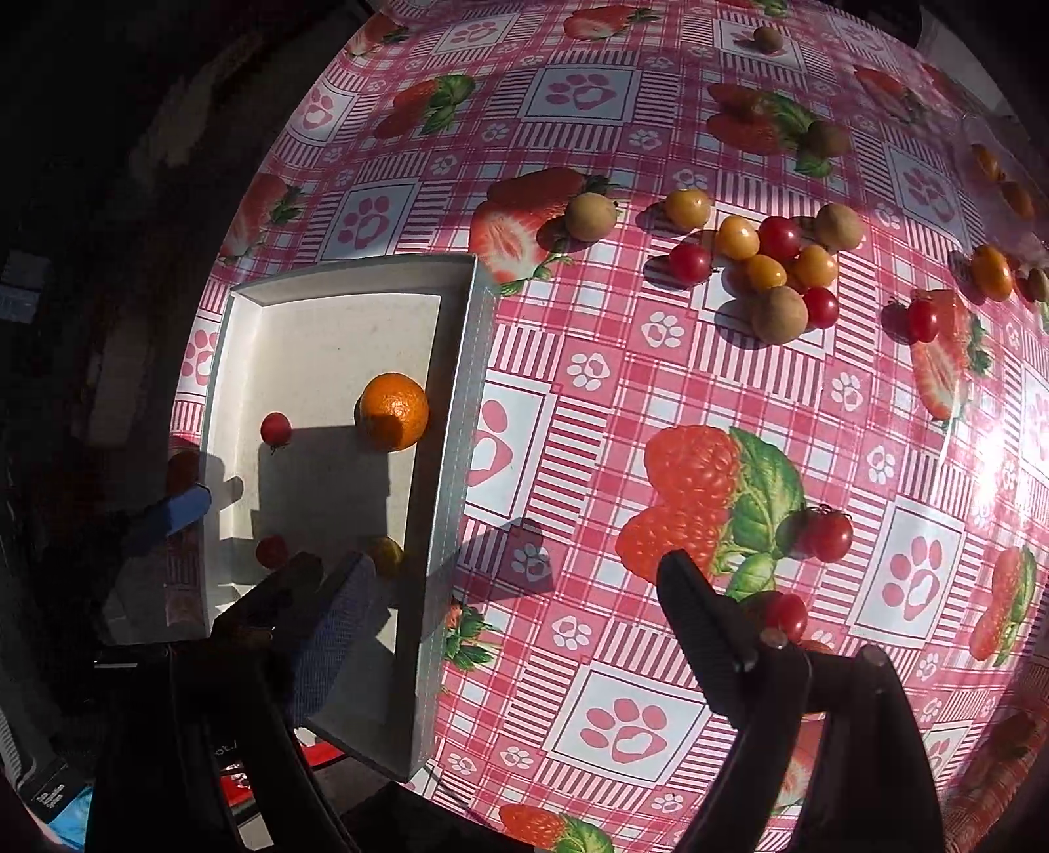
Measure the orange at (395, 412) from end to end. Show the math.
Real size ≈ 3.7 cm
Opposite edges: (374, 378), (414, 443)
Apparent size = √((414 - 374)² + (443 - 378)²) = 76 px
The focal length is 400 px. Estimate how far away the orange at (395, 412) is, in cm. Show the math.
Distance from the camera = focal length · real size / apparent size = 400 · 3.7 / 76 = 19.5 cm
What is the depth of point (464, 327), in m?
0.168
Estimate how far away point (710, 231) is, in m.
0.168
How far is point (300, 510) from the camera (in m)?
0.237
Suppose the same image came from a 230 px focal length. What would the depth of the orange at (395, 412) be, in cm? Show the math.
Distance from the camera = focal length · real size / apparent size = 230 · 3.7 / 76 = 11.2 cm
